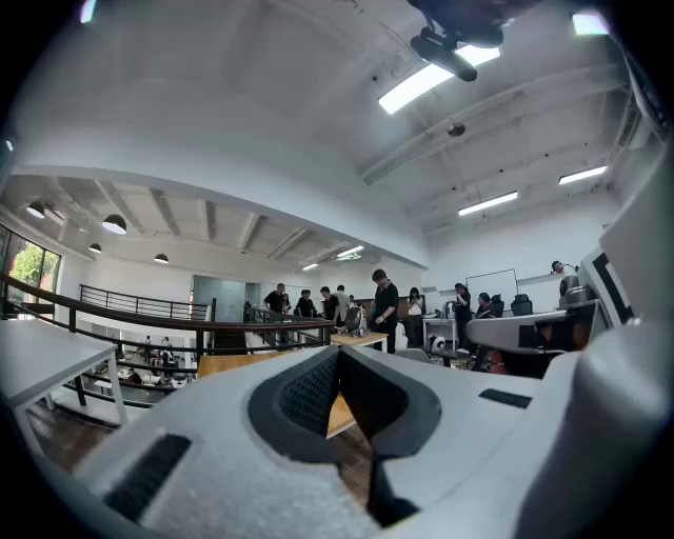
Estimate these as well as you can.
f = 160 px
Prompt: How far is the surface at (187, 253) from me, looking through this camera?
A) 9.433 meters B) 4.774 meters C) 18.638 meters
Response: B

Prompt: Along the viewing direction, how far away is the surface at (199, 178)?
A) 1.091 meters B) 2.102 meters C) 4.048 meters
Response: A

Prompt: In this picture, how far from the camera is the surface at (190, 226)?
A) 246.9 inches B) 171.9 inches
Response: B

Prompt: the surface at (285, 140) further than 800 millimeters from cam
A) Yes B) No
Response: A

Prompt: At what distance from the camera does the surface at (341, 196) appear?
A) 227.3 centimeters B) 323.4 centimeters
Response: A

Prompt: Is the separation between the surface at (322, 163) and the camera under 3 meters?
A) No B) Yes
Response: B

